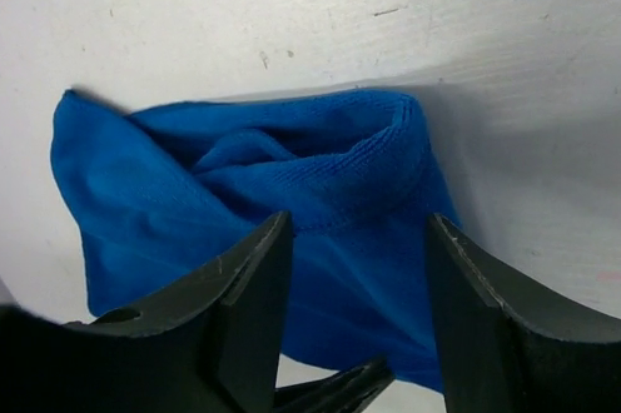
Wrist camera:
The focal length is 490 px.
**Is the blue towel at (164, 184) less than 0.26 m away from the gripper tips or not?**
yes

